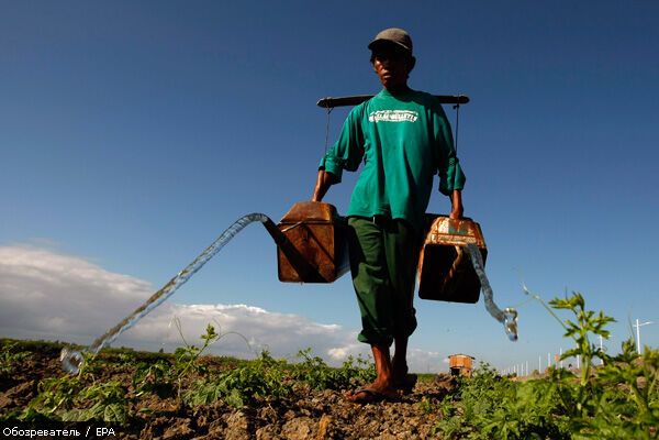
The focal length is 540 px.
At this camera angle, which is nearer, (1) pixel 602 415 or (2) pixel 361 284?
(1) pixel 602 415

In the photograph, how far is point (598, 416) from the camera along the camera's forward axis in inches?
62.6

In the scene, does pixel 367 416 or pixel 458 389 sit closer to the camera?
pixel 367 416

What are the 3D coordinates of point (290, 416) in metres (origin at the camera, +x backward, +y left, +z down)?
(-3.07, 0.22, 1.12)

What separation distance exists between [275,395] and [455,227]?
1.72m

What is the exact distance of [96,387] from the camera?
9.30 ft

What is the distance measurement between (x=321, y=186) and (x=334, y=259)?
0.71 m

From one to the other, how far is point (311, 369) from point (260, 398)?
113 centimetres

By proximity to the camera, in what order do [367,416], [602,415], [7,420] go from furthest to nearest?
[367,416], [7,420], [602,415]

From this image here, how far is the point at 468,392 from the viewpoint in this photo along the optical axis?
352 cm

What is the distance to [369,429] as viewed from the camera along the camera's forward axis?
2980mm

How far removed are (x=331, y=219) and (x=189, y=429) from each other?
1.86 meters

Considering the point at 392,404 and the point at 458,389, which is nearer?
the point at 392,404

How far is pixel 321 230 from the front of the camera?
406 cm

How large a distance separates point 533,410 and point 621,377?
0.69 m

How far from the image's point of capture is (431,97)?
4.59 metres

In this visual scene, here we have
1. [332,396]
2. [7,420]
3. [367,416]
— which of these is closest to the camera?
[7,420]

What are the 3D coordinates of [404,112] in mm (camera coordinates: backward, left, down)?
(-4387, -614, -875)

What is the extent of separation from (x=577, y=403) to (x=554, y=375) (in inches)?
5.1

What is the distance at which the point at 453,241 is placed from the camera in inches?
152

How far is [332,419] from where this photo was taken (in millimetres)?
2971

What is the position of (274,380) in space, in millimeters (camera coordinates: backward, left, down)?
(-3594, 371, 1069)

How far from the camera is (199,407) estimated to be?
3.07 m
